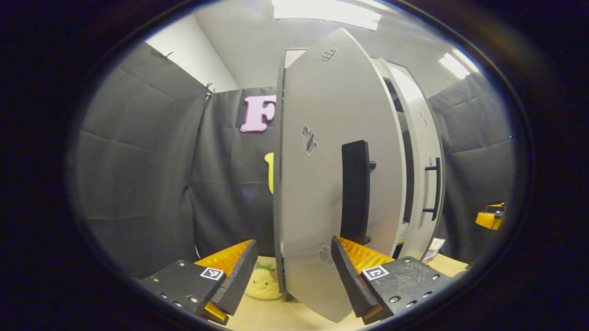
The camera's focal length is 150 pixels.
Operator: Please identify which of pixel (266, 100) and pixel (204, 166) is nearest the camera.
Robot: pixel (204, 166)
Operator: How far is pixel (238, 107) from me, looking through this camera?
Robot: It's about 101.9 centimeters away.
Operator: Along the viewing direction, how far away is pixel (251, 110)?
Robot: Pixel (251, 110) sits about 102.4 centimeters away.
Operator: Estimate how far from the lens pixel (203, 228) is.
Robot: Close to 82.2 centimeters.
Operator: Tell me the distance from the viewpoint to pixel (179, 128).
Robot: The camera is 73.1 centimeters from pixel (179, 128).
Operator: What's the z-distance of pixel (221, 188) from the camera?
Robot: The camera is 90.6 centimeters from pixel (221, 188).
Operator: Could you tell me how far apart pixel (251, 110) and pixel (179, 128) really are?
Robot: Somewhere around 56.2 centimeters.
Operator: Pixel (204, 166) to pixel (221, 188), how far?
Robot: 22.4 centimeters or so.
